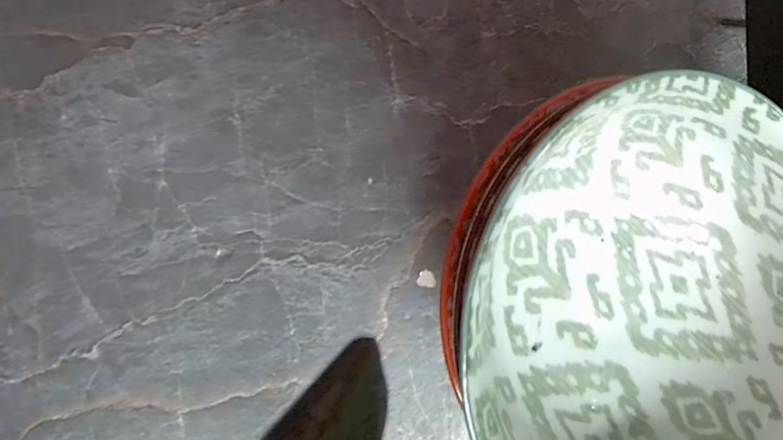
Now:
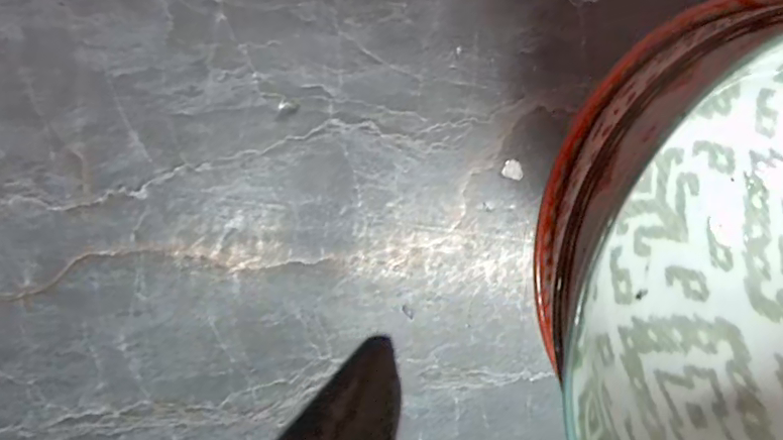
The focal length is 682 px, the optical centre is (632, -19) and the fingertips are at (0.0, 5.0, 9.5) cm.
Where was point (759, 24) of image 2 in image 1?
[587, 101]
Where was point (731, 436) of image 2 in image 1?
out of view
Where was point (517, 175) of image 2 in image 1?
[430, 282]
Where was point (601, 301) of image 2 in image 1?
[499, 350]
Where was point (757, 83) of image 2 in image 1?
[606, 155]
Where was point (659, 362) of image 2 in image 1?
[558, 403]
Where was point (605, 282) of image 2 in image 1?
[502, 335]
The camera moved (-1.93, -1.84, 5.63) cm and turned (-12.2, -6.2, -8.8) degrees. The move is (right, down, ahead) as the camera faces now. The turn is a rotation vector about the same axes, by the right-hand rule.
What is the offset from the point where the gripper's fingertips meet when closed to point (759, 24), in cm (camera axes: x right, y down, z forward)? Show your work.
In image 1: (587, 101)
Lens distortion: small
Without the rotation = (587, 101) rotated by (12.2, 6.2, 8.8) degrees = (655, -48)
Disparity in x = 655 - 759 = -104 px
Pixels from centre = 655 - 632 = 23 px
Depth = (focal length · move right - pixels from centre · move ahead) / disparity = (682 · (-1.93) - 23 · 5.63) / (-104) = (-1316.26 - 129.49) / (-104) = -1445.75 / (-104) = 13.9 cm
Right of the camera = (x - centre x) · depth / focal length = (759 - 632) · 13.9 / 682 = 2.6 cm
Down from the camera = (y - centre y) · depth / focal length = (24 - (-19)) · 13.9 / 682 = 0.9 cm
From the fingertips = (right, down, depth) - fingertips = (2.6, 0.9, 13.9) - (0.0, 5.0, 9.5) = (2.6, -4.1, 4.4) cm
Between the fingers? no
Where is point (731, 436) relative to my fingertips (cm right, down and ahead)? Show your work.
In image 1: out of view, so can't triangulate
Estimated depth ≈ 16.4 cm
Right of the camera ≈ 2.4 cm
Down from the camera ≈ 10.3 cm
From the fingertips = (right, down, depth) - fingertips = (2.4, 10.3, 16.4) - (0.0, 5.0, 9.5) = (2.4, 5.3, 6.9) cm
Between the fingers? no
